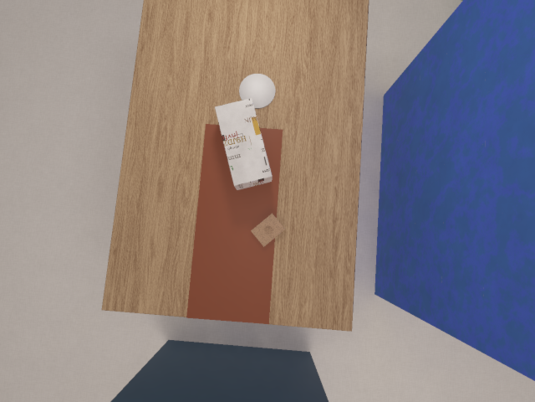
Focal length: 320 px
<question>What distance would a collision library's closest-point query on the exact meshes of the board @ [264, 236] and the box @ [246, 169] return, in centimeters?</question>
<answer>7.8 cm.</answer>
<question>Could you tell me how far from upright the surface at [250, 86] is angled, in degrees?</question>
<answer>90°.</answer>
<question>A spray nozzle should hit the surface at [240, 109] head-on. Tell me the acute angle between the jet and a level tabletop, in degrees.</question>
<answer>90°.</answer>
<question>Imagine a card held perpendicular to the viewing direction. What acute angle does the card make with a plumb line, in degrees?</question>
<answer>84°.</answer>
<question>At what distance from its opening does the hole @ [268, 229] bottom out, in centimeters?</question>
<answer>0.5 cm.</answer>
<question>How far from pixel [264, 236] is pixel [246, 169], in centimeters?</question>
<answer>17.2 cm.</answer>
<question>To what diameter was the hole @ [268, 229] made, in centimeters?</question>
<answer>2.1 cm.</answer>
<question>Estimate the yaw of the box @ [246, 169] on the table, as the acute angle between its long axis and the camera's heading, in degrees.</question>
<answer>17°.</answer>
